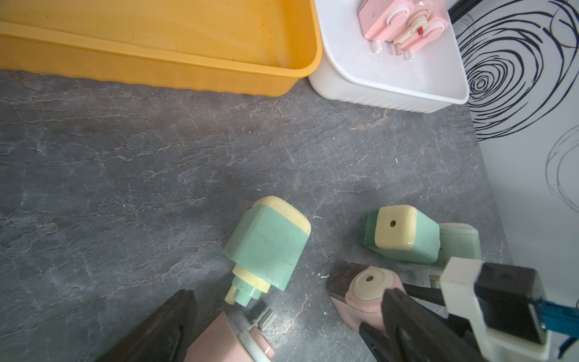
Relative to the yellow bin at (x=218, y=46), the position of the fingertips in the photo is lower.
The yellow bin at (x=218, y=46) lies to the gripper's left.
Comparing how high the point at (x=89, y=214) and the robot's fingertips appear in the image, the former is higher.
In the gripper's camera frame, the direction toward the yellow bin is up.
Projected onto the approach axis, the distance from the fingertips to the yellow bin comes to 251 millimeters.
